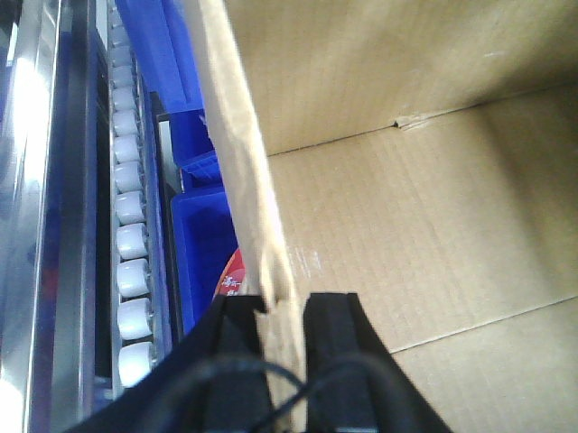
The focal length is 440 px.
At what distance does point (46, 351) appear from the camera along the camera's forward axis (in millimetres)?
344

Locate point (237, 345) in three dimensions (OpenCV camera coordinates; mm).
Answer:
(-8, 30, 90)

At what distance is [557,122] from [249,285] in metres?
0.337

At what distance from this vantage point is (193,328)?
9.4 centimetres

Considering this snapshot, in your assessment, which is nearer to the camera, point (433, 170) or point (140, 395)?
point (140, 395)

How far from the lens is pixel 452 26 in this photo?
0.851 ft

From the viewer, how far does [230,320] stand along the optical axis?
96 millimetres

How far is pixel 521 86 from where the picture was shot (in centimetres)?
34.2

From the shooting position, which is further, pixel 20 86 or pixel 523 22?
pixel 20 86

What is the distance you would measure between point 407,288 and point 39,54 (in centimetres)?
44.8

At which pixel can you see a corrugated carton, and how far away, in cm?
[406, 180], 32.4 cm

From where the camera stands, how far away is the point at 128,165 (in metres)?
0.475

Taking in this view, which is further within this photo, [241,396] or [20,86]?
[20,86]

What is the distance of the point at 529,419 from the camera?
27.0 cm

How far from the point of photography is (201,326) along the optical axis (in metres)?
0.094

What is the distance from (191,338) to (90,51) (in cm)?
50.7

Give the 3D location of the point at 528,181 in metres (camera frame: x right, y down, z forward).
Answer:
(0.182, -0.011, 0.326)

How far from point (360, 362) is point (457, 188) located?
0.872 feet
